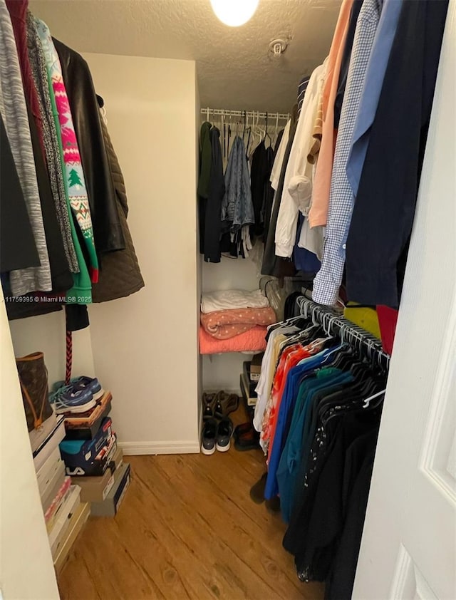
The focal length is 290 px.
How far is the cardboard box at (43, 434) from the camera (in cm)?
116.8
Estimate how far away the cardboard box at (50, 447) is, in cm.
119.2
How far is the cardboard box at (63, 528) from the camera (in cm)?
121.4
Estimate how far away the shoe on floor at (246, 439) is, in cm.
187.0
